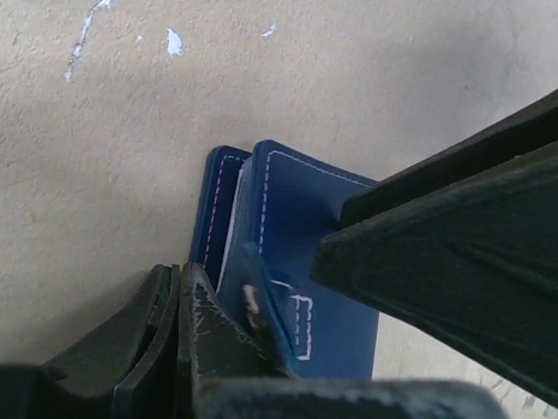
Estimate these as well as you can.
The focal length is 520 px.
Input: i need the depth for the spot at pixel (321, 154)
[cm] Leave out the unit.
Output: 18.9
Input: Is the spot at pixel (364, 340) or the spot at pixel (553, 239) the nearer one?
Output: spot at pixel (553, 239)
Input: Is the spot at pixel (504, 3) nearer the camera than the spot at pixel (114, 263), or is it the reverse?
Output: spot at pixel (114, 263)
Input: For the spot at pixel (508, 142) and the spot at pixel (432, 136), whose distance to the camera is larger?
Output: spot at pixel (432, 136)
